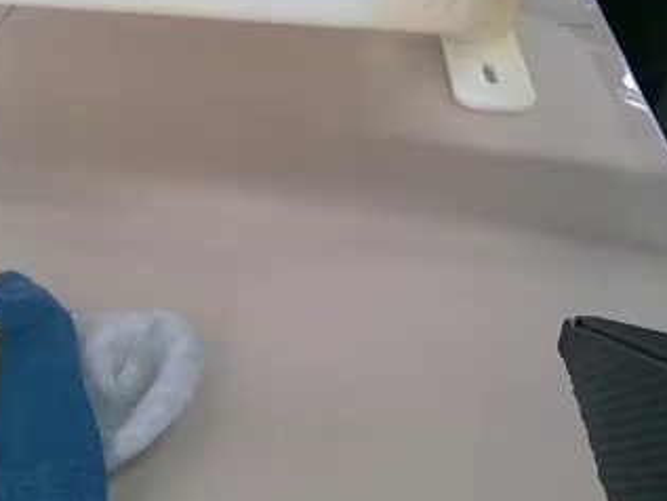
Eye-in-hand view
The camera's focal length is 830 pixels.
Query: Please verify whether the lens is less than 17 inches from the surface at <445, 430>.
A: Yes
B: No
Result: A
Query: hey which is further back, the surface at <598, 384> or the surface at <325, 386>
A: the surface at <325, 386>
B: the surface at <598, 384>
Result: A
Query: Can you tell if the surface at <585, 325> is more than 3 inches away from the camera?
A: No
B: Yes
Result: B
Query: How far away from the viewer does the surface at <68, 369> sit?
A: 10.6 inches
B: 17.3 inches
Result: A
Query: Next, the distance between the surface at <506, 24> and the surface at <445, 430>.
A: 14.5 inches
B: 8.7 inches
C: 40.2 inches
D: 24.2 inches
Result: B
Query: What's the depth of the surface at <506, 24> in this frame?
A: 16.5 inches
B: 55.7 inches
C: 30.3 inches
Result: A
